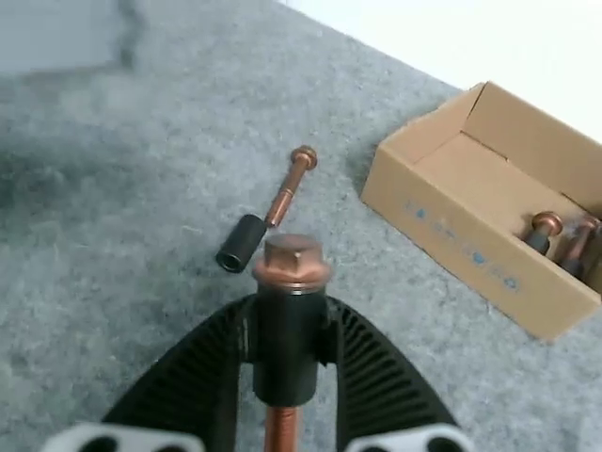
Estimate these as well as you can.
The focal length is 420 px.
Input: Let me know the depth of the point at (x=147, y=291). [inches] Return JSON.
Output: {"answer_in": 8.9}
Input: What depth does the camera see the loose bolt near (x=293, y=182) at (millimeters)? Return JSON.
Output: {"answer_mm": 289}
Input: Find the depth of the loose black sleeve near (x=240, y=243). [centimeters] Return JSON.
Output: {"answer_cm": 24.3}
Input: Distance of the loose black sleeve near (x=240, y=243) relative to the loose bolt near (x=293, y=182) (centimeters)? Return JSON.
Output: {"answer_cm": 6.7}
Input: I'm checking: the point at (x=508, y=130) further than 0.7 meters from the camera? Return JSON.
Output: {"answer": false}
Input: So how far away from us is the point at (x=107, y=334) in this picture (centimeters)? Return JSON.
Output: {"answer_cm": 20.8}
